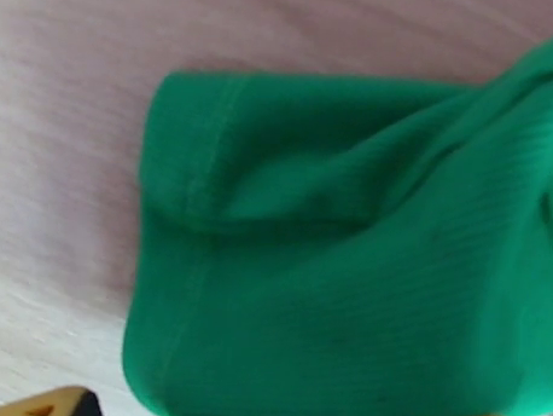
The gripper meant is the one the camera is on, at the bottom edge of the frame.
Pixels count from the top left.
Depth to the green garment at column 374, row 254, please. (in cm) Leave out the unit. 8.4
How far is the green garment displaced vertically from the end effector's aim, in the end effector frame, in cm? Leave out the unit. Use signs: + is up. +3.2
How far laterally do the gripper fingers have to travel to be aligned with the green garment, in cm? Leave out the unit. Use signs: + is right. +2.3
